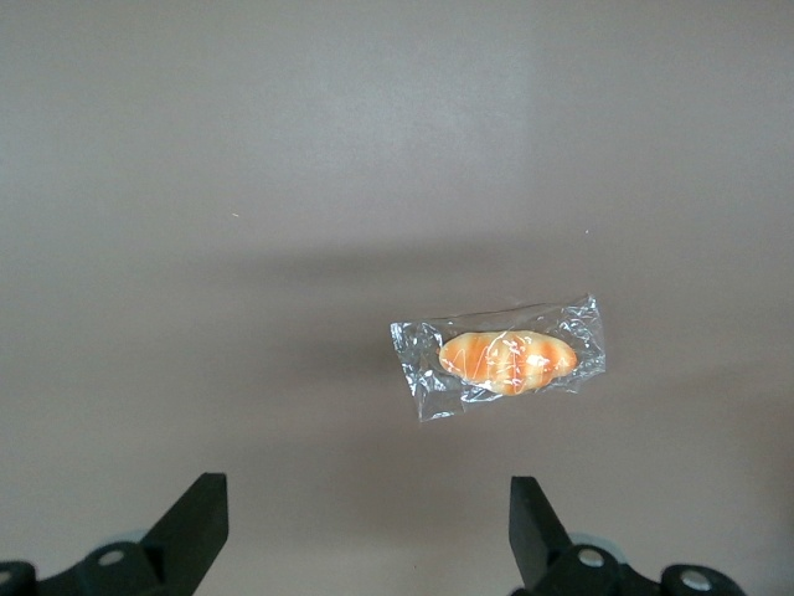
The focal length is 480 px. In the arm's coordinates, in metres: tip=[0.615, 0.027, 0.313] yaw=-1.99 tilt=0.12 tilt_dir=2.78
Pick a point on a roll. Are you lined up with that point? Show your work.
Roll: pixel (504, 360)
Where the gripper would land: (383, 268)
Offset right in the image ≈ 0.111 m
Offset up in the image ≈ -0.081 m
Image right, in the arm's axes = (cos(yaw), sin(yaw)) = (cos(-1.99), sin(-1.99)) = (-0.407, -0.913)
Image up, in the arm's axes = (-sin(yaw), cos(yaw)) = (0.913, -0.407)
Move = offset right × image right + offset up × image up = 0.111 × (-0.407, -0.913) + (-0.081) × (0.913, -0.407) = (-0.119, -0.068) m
Target = tip + move = (0.615, 0.027) + (-0.119, -0.068) = (0.496, -0.041) m
Length of the move = √((-0.119)² + (-0.068)²) = 0.137 m
Lined up (within 0.02 m)? 0.137 ≥ 0.02, so no
